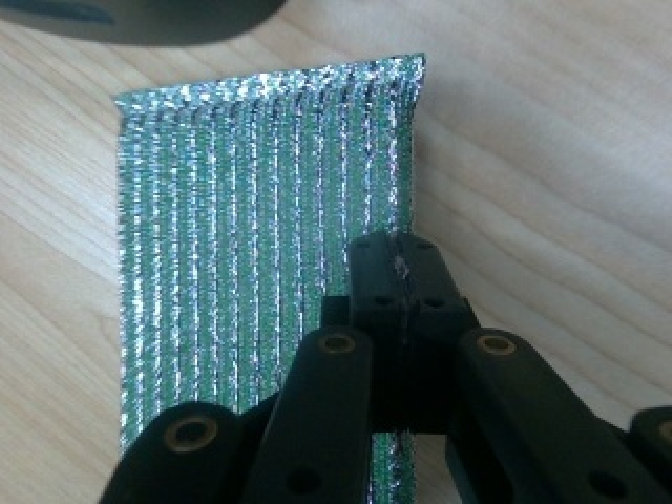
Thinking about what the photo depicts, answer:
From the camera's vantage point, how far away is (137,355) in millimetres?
119

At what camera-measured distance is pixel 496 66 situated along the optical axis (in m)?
0.129

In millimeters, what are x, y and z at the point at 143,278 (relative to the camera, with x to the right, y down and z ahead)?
(-50, 7, 119)

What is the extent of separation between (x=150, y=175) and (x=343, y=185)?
0.050m

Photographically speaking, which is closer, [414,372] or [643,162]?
[414,372]

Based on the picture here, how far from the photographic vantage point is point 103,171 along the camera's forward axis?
0.489 ft

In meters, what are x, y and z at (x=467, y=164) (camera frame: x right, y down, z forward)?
(0.038, -0.025, 0.131)

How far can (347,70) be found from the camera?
10.6 cm

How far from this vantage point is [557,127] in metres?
0.127

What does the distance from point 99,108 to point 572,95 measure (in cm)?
14.5

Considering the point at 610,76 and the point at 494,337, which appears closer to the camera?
the point at 494,337

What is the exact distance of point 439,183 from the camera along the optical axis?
0.132 m

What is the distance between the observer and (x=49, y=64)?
15.1 centimetres

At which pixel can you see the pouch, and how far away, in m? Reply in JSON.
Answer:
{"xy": [257, 242], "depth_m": 0.117}

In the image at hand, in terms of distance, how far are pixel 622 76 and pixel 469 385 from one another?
0.106 m

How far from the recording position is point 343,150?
0.113 m

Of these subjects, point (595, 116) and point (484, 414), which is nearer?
point (484, 414)

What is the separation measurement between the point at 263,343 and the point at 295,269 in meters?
0.021
